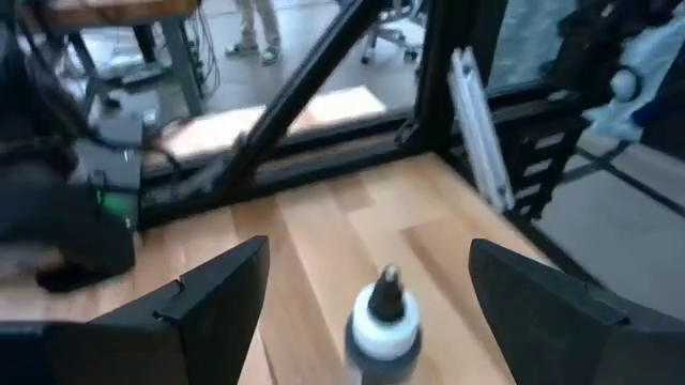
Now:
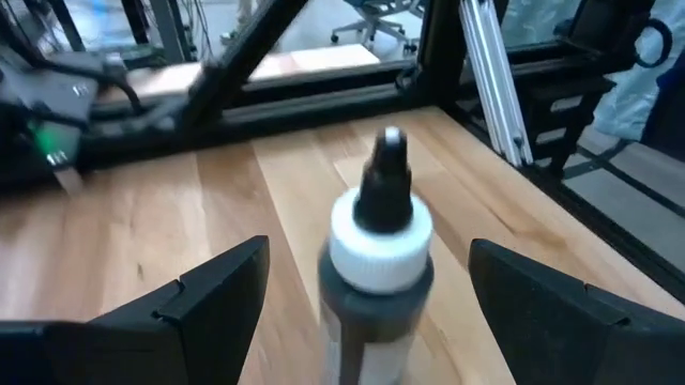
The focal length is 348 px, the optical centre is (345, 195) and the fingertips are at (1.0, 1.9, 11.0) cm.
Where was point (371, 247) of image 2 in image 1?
[378, 334]
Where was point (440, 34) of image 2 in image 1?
[433, 94]
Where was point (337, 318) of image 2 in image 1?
[359, 370]
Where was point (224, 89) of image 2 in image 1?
[253, 159]
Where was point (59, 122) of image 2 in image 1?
[120, 192]
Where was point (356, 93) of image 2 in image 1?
[363, 146]
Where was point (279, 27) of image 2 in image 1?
[305, 99]
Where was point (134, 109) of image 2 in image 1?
[177, 175]
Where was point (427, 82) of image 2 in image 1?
[423, 133]
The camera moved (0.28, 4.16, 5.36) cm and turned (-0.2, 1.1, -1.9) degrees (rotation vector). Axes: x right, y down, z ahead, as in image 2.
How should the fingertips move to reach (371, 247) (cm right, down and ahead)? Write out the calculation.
Match in image 1: (378, 334)
Lens distortion: small
Corrected for the turn = (378, 334) rotated by (0.2, -1.1, 1.9) degrees = (367, 333)
Parallax in y = 333 - 247 = 86 px
Pixels from centre = 333 - 195 = 138 px
Depth = (focal length × move down - pixels from centre × move ahead) / parallax = (348 × 4.16 - 138 × 5.36) / 86 = (1447.68 - 739.68) / 86 = 708 / 86 = 8.2 cm
Right of the camera = (x - centre x) × depth / focal length = (371 - 345) × 8.2 / 348 = 0.6 cm
Down from the camera = (y - centre y) × depth / focal length = (247 - 195) × 8.2 / 348 = 1.2 cm
From the fingertips = (right, down, depth) - fingertips = (0.6, 1.2, 8.2) - (1.0, 1.9, 11.0) = (-0.4, -0.7, -2.8) cm
Would the fingertips close on that exact spot? maybe
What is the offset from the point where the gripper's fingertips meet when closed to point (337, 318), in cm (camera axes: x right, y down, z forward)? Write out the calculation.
Match in image 1: (359, 370)
Lens distortion: small
Corrected for the turn = (359, 370) rotated by (0.2, -1.1, 1.9) degrees = (347, 369)
Parallax in y = 369 - 318 = 51 px
Pixels from centre = 369 - 195 = 174 px
Depth = (focal length × move down - pixels from centre × move ahead) / parallax = (348 × 4.16 - 174 × 5.36) / 51 = (1447.68 - 932.64) / 51 = 515.04 / 51 = 10.1 cm
Right of the camera = (x - centre x) × depth / focal length = (337 - 345) × 10.1 / 348 = -0.2 cm
Down from the camera = (y - centre y) × depth / focal length = (318 - 195) × 10.1 / 348 = 3.6 cm
From the fingertips = (right, down, depth) - fingertips = (-0.2, 3.6, 10.1) - (1.0, 1.9, 11.0) = (-1.2, 1.7, -0.9) cm
Would the fingertips close on that exact spot? maybe
